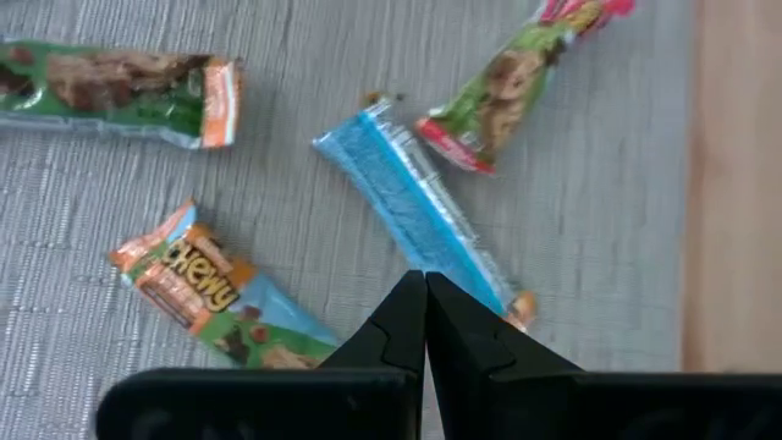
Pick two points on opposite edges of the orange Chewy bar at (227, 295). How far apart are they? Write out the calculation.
Physical size ≈ 3.4 cm
Edge pixels: (193, 333), (254, 267)
Size in pixels = √((254 - 193)² + (333 - 267)²) = 90 px
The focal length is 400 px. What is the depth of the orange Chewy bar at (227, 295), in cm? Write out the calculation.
Distance from the camera = focal length × physical size / size in pixels = 400 × 3.4 / 90 = 15.1 cm
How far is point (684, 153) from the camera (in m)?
0.23
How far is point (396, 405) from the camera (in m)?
0.04
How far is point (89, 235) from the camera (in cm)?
15.5
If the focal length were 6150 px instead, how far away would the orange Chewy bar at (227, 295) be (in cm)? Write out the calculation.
Distance from the camera = focal length × physical size / size in pixels = 6150 × 3.4 / 90 = 232.3 cm
